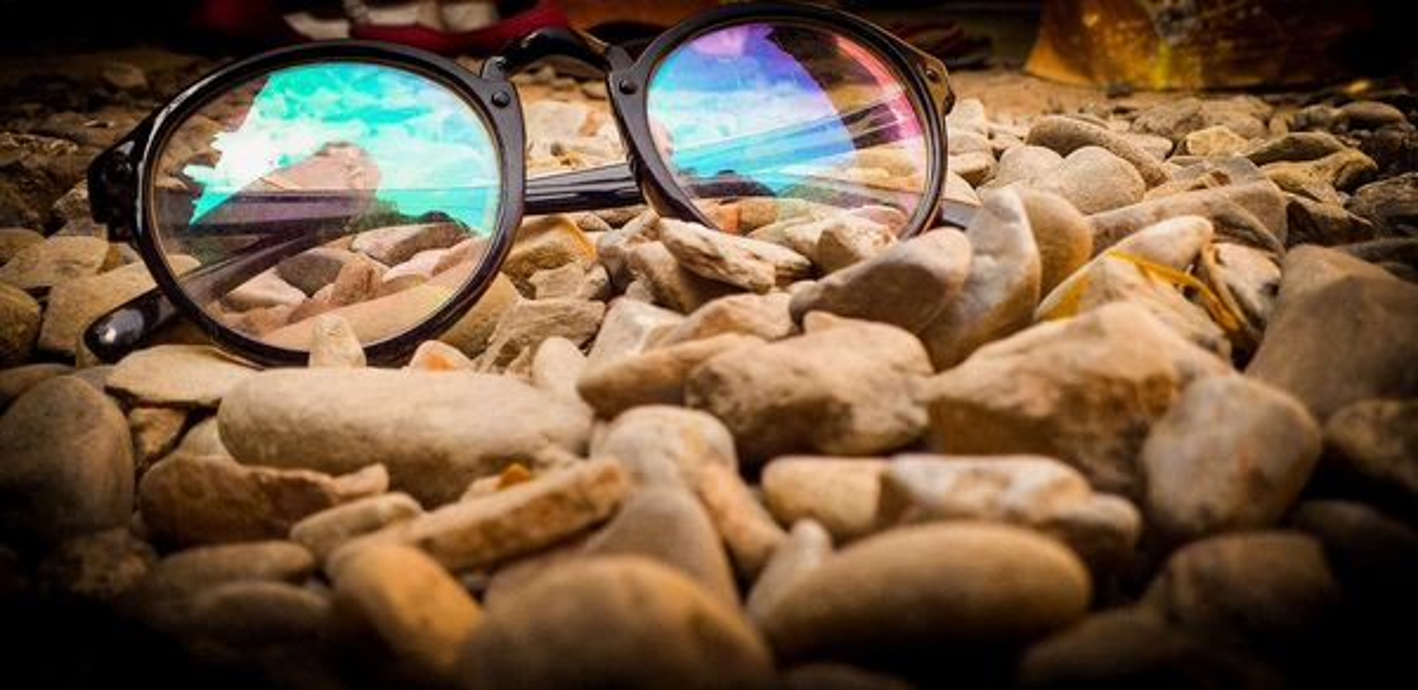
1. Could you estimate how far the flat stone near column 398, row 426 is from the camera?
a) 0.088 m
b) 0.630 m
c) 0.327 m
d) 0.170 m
d
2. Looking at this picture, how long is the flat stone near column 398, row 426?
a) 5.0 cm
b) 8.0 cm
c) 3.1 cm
a
